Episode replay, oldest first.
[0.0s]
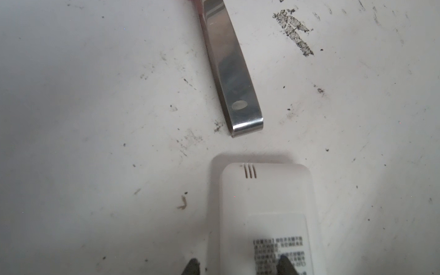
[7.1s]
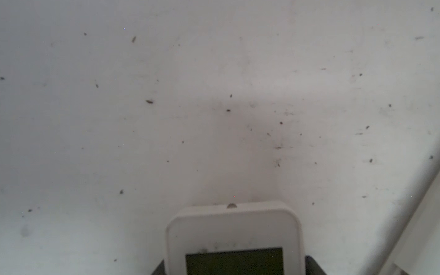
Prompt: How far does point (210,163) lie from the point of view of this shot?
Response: roughly 95 millimeters

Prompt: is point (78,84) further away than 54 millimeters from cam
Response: yes

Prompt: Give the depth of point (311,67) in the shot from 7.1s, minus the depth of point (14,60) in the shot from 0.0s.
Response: -37 millimeters

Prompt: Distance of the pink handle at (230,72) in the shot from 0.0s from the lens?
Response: roughly 128 millimeters

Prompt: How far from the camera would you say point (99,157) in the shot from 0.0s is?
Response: roughly 116 millimeters

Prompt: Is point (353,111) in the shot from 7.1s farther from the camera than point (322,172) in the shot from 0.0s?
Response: no

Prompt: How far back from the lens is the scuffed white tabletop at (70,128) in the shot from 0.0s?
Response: roughly 120 millimeters

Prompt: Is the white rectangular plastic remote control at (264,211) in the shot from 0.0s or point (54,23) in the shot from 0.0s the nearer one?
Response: the white rectangular plastic remote control at (264,211) in the shot from 0.0s

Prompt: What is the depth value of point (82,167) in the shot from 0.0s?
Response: roughly 113 millimeters

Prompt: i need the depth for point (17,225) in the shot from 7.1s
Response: roughly 103 millimeters

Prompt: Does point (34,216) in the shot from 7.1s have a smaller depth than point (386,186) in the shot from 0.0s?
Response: yes

